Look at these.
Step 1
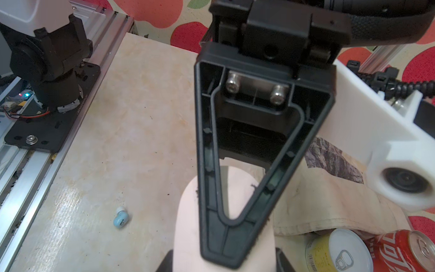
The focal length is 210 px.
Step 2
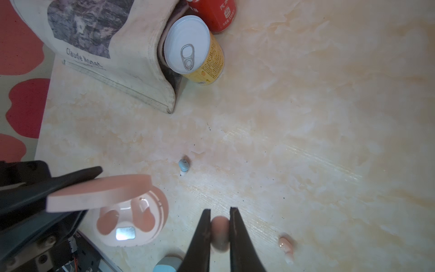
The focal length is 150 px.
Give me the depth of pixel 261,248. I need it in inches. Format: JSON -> {"result_in": 9.3}
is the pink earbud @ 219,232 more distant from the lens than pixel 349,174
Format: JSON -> {"result": false}
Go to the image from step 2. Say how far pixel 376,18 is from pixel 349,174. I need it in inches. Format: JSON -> {"result_in": 7.4}
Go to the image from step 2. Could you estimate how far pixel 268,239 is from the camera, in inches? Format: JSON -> {"result_in": 9.1}
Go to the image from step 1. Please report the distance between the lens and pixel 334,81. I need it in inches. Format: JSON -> {"result_in": 3.7}
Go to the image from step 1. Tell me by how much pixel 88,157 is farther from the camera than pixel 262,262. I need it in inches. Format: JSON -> {"result_in": 10.7}
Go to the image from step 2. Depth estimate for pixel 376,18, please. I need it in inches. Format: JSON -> {"result_in": 7.6}
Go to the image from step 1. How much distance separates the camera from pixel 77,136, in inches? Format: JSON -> {"result_in": 14.3}
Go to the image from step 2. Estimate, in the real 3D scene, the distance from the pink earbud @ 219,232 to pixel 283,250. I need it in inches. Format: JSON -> {"result_in": 7.9}
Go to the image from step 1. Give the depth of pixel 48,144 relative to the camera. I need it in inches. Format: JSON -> {"result_in": 13.1}
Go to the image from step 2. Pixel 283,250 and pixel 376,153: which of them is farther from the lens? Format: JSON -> {"result": "pixel 283,250"}
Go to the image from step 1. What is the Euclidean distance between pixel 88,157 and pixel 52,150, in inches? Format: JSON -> {"result_in": 1.9}
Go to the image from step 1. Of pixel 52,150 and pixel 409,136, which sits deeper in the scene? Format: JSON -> {"result": "pixel 52,150"}
